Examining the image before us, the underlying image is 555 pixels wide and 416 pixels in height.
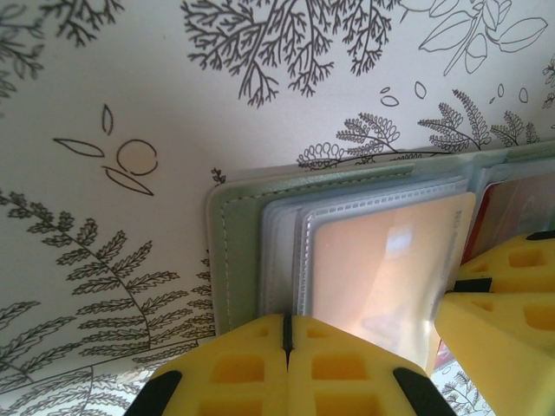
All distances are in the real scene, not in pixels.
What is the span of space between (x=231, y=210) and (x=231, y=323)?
0.03 m

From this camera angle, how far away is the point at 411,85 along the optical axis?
0.09m

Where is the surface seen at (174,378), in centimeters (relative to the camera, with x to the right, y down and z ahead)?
(-1.9, 3.1, 6.0)

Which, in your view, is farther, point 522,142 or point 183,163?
point 522,142

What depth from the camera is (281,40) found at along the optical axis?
67 millimetres

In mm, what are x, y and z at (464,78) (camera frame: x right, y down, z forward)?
(52, -37, 94)

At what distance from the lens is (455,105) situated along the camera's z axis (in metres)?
0.10

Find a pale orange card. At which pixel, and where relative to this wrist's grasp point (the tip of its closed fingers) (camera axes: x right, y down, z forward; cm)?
(381, 269), offset (2.7, -1.7, 0.1)

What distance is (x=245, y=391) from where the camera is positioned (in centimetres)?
5.7

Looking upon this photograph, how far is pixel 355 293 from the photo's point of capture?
95 millimetres

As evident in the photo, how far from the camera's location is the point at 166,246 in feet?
0.25

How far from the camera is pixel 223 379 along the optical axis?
7.0cm

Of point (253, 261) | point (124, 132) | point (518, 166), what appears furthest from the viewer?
point (518, 166)

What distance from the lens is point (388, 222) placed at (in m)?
0.09

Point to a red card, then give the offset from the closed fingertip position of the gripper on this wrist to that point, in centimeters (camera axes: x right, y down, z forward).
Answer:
[520, 208], offset (8.8, -3.4, 3.2)

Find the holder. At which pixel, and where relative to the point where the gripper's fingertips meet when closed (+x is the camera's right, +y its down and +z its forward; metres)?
(232,260), offset (-0.013, -0.022, -0.011)

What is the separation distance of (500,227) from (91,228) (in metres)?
0.13

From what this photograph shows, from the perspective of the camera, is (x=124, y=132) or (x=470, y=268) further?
(x=470, y=268)

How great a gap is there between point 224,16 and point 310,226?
47 millimetres

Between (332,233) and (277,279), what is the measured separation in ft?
0.06
